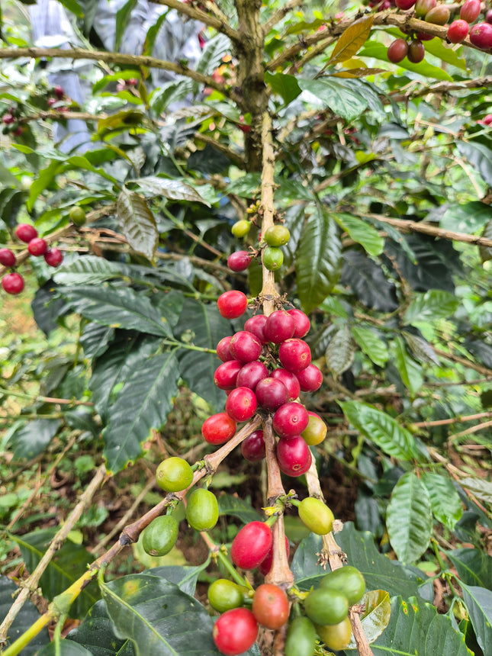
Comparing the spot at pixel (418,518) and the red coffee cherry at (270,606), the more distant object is the spot at pixel (418,518).
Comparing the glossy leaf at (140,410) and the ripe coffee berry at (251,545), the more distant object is the glossy leaf.
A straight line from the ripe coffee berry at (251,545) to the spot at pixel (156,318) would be 18.0 cm long.
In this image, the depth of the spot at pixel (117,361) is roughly 28.6 cm.
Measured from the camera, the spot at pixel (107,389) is 26.5 cm away.
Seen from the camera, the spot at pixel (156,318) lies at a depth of 27.7 cm.
